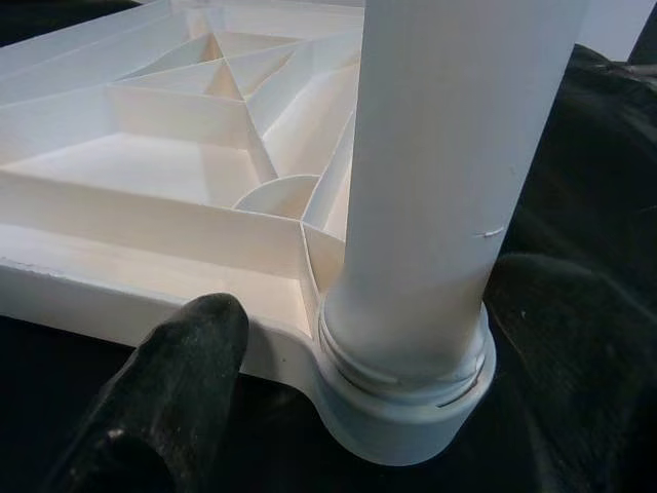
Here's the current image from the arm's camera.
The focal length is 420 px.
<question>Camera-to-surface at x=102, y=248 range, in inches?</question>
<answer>6.2 in</answer>
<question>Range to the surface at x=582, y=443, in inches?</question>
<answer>2.5 in</answer>
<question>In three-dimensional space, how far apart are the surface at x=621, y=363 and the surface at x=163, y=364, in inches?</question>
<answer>2.7 in</answer>
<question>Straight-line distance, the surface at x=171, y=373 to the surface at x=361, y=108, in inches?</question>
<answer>2.2 in</answer>
